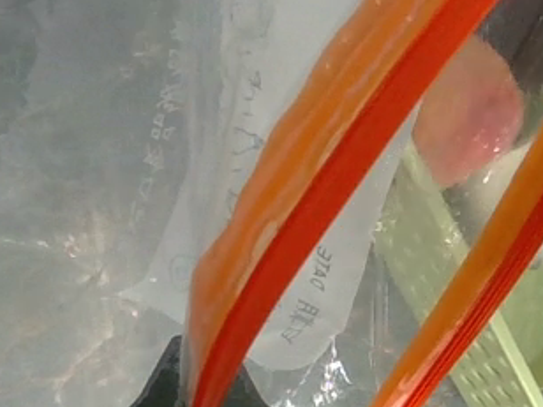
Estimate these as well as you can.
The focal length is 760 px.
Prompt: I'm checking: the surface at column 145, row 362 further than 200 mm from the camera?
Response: Yes.

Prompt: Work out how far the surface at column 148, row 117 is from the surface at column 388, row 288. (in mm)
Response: Roughly 132 mm.

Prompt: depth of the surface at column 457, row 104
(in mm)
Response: I'd estimate 260 mm.

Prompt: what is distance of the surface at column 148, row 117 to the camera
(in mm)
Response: Somewhere near 272 mm.

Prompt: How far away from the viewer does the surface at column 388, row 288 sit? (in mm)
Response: Roughly 334 mm.

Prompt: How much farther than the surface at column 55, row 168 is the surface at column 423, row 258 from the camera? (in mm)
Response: 39 mm.

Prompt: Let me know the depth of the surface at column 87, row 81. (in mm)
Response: 258 mm.

